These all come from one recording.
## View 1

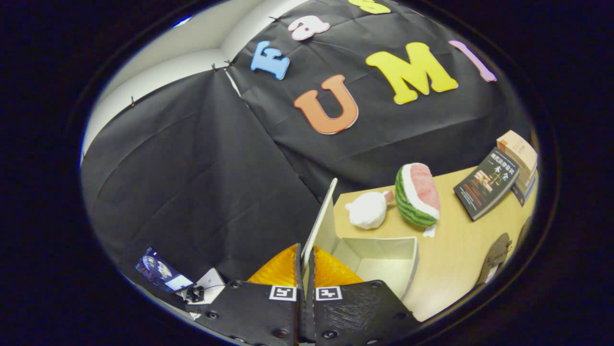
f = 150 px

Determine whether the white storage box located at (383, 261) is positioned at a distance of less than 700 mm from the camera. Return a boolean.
true

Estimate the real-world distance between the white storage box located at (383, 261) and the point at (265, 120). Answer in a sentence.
Measured in 3D, the distance from the white storage box located at (383, 261) to the point at (265, 120) is 1051 mm.

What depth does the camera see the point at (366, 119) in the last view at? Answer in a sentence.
The point at (366, 119) in the last view is at a depth of 663 mm.

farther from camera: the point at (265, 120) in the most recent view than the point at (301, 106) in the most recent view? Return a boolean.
true

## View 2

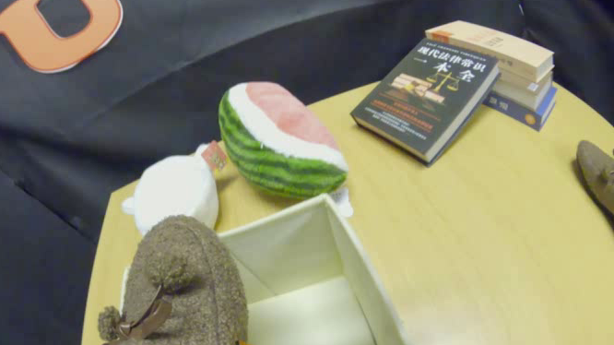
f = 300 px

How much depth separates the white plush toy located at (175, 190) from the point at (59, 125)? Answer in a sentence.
Behind the white plush toy located at (175, 190), at a greater camera distance, sits the point at (59, 125), by 161 mm.

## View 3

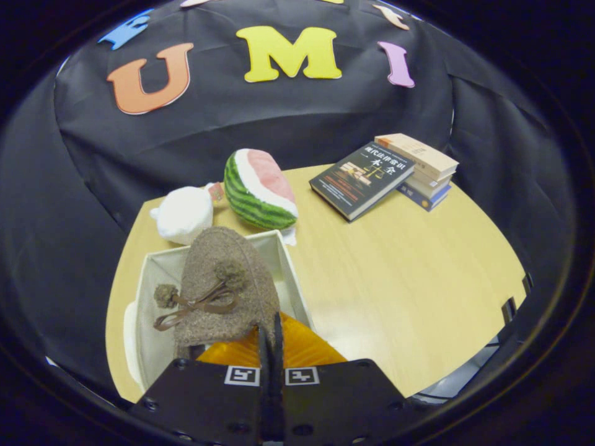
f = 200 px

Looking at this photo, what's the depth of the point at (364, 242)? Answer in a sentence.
From the viewpoint of this photo, the point at (364, 242) is 433 mm away.

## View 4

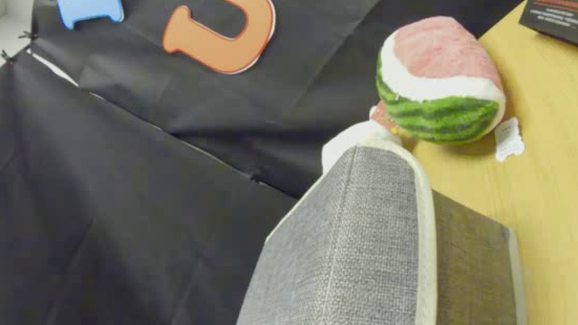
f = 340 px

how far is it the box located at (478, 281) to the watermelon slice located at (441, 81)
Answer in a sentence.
The direct distance between the box located at (478, 281) and the watermelon slice located at (441, 81) works out to 261 mm.

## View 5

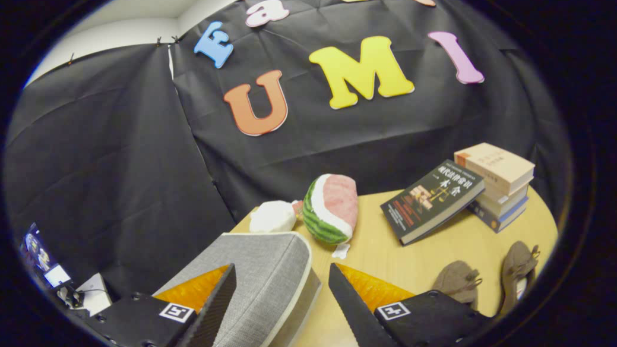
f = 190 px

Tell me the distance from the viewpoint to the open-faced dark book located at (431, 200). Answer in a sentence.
From the viewpoint of this photo, the open-faced dark book located at (431, 200) is 417 mm away.

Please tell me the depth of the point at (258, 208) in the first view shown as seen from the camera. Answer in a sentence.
Relative to the camera, the point at (258, 208) in the first view shown sits at a depth of 857 mm.

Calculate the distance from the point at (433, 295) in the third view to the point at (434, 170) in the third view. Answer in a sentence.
Taking depth into account, the point at (433, 295) in the third view and the point at (434, 170) in the third view are 392 mm apart.

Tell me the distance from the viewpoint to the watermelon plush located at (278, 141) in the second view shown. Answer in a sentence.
The camera's distance to the watermelon plush located at (278, 141) in the second view shown comes out to 383 mm.

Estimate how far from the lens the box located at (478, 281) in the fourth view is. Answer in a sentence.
Seen from the camera, the box located at (478, 281) in the fourth view lies at a depth of 188 mm.

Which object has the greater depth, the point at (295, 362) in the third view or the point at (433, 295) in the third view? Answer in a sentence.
When the point at (295, 362) in the third view and the point at (433, 295) in the third view are compared by camera distance, the farther is the point at (433, 295) in the third view.

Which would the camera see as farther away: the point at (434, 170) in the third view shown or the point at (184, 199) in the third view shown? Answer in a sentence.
For the point at (434, 170) in the third view shown versus the point at (184, 199) in the third view shown, the deeper object is the point at (434, 170) in the third view shown.

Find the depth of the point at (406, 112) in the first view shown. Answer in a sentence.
The photo places the point at (406, 112) in the first view shown at a depth of 539 mm.

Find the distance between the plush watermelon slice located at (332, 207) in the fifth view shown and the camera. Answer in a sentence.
The distance from the camera to the plush watermelon slice located at (332, 207) in the fifth view shown is 478 mm.

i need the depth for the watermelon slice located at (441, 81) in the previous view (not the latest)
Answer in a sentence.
From where the picture was taken, the watermelon slice located at (441, 81) in the previous view (not the latest) is about 347 mm away.

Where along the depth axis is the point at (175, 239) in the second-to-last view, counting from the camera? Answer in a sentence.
Measured from the camera, the point at (175, 239) in the second-to-last view is 920 mm away.

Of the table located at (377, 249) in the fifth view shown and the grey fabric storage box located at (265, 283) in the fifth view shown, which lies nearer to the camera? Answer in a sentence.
In the depth comparison of the table located at (377, 249) in the fifth view shown and the grey fabric storage box located at (265, 283) in the fifth view shown, the closer one is the grey fabric storage box.

